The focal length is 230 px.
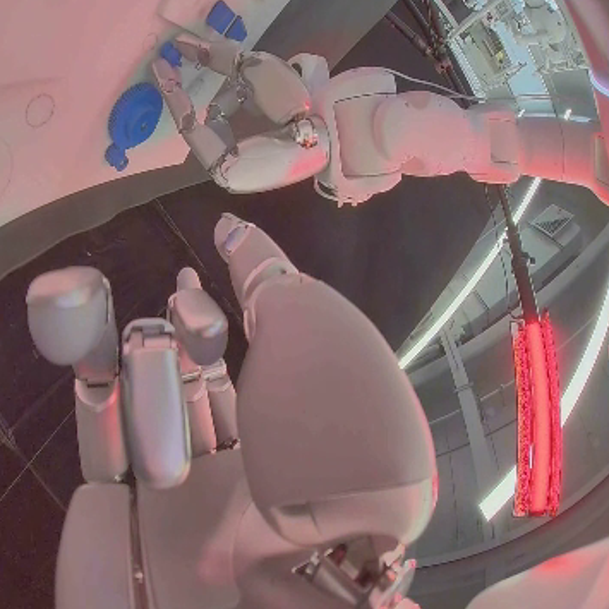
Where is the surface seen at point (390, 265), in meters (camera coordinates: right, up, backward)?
(0.384, 0.139, -1.010)

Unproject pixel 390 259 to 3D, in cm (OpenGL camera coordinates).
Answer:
(38.2, 15.6, -100.1)

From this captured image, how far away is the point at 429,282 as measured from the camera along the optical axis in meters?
1.068

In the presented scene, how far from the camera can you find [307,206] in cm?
88.3

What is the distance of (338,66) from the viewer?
21.88 inches

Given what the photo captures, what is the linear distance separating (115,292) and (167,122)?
0.565 m

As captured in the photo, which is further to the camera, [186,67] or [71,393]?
[71,393]

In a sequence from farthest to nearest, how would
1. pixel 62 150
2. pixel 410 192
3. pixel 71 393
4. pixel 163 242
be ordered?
pixel 410 192 > pixel 163 242 > pixel 71 393 > pixel 62 150

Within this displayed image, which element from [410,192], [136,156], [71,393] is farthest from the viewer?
[410,192]

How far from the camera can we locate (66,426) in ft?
1.192

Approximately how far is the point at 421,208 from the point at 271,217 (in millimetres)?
642

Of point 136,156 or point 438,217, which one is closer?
point 136,156

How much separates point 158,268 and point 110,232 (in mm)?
203

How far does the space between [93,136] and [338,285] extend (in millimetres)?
937

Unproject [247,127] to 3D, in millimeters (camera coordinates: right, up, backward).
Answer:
(-110, 307, -436)

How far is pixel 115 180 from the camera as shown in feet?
0.691

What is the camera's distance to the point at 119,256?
58.6 centimetres

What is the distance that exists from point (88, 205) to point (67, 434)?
1.825 feet

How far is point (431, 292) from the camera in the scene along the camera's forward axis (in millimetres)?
1092

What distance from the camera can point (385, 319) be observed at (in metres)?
1.101

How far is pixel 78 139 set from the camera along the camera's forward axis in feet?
0.392

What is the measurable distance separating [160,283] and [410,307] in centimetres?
110.7

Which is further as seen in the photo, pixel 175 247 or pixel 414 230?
pixel 414 230
